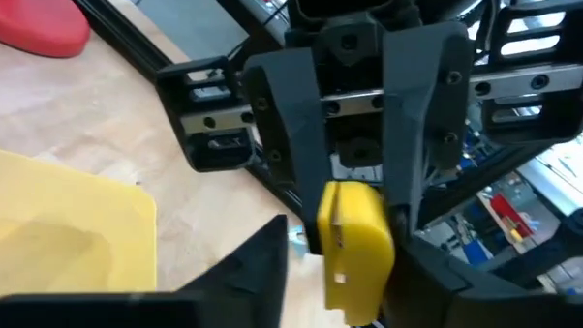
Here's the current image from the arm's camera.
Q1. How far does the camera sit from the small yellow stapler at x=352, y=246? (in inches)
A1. ~3.0 inches.

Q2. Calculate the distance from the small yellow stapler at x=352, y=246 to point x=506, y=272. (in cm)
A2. ~71.6 centimeters.

